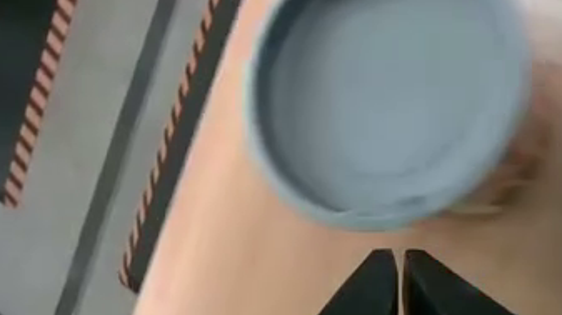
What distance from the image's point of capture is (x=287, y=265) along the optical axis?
18.2 centimetres

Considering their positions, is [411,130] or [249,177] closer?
[411,130]

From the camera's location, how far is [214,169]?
203mm

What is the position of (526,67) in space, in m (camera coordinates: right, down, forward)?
(0.046, -0.017, 0.097)

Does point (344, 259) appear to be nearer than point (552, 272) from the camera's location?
No

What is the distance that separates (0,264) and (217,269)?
6.466 ft

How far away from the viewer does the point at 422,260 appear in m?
0.097

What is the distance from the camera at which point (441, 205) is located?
104 millimetres

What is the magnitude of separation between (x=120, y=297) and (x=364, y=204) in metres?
1.614

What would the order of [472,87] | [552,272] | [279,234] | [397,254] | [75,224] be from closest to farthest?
[472,87] → [552,272] → [397,254] → [279,234] → [75,224]

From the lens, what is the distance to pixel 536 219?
14.2 centimetres

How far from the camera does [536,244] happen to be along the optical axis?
14.1cm

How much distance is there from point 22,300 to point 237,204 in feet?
6.203

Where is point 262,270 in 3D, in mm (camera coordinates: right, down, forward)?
(-6, 39, 187)

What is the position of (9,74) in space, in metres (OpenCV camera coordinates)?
(-0.915, -0.281, 1.976)

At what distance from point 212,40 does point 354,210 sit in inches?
57.00

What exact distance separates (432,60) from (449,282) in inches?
1.87

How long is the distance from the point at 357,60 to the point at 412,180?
30 millimetres

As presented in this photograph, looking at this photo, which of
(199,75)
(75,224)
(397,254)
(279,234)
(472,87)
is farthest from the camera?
(75,224)

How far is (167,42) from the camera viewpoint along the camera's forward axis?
1606 mm

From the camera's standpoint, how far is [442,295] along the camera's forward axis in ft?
0.258

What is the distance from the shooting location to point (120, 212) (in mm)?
1639

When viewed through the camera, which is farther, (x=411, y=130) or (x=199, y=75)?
(x=199, y=75)
